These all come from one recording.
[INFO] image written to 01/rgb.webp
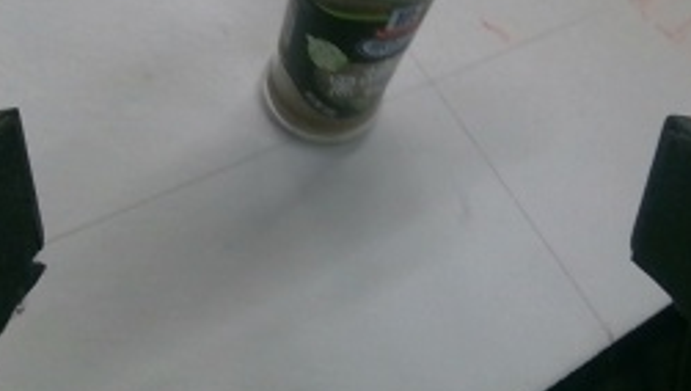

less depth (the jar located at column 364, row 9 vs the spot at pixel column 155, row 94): The jar located at column 364, row 9
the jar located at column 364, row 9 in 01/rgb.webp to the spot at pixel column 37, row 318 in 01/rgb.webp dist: 4.7 inches
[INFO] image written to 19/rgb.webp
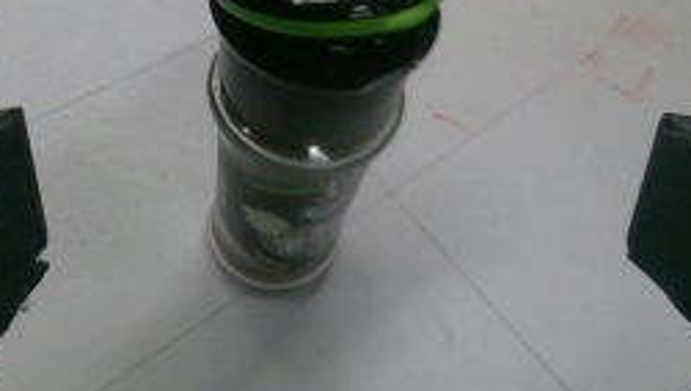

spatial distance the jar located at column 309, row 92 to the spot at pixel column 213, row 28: 5.8 inches
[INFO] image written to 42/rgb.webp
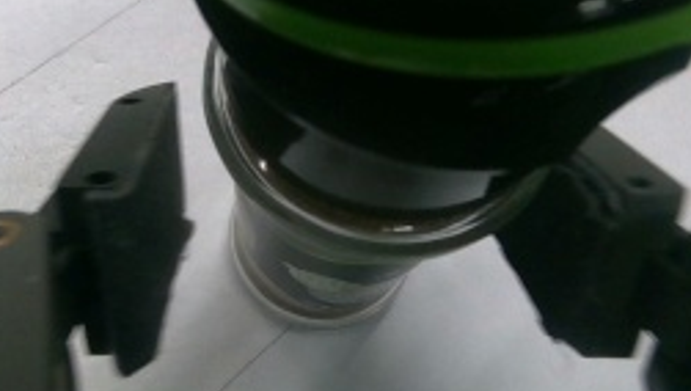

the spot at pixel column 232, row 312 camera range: 5.3 inches
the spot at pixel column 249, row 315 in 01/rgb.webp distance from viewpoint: 6.8 inches
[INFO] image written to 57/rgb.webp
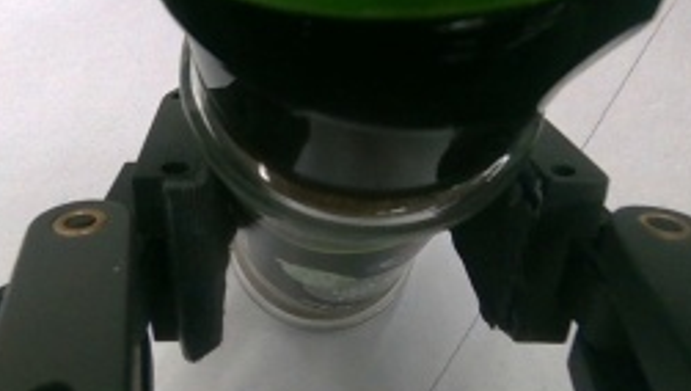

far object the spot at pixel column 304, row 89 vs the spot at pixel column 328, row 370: The spot at pixel column 328, row 370
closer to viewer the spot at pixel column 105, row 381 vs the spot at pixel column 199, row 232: The spot at pixel column 105, row 381
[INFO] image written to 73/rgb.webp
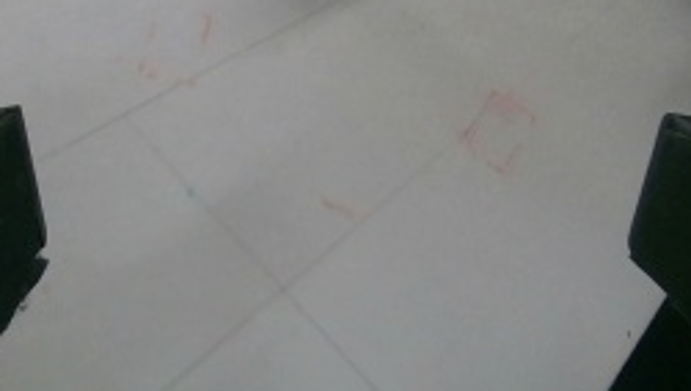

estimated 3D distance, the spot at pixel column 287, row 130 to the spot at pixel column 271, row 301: 3.0 inches
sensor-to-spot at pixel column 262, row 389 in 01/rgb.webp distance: 6.5 inches
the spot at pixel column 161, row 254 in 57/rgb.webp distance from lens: 2.5 inches
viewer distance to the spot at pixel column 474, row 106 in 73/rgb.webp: 11.4 inches
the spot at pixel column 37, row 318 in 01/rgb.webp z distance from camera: 6.2 inches
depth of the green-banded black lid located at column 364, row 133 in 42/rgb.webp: 2.1 inches
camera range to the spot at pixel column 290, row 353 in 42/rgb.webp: 5.3 inches
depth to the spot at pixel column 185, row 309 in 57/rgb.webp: 2.5 inches
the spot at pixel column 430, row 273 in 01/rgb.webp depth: 7.5 inches
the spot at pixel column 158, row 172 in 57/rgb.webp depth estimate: 2.4 inches
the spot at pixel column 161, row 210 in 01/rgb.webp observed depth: 7.0 inches
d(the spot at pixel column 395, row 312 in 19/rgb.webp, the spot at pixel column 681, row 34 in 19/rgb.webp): 7.7 inches
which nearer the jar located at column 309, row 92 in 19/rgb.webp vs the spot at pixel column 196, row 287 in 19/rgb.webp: The jar located at column 309, row 92 in 19/rgb.webp
